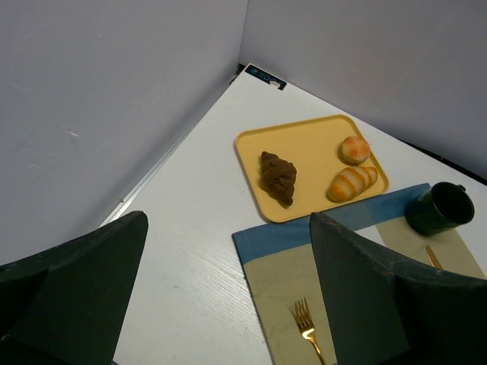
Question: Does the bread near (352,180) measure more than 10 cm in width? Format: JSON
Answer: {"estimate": false}

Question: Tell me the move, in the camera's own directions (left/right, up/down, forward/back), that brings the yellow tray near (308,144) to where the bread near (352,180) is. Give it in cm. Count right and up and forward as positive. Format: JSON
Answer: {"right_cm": 7.5, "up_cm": -8.5, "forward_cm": -6.9}

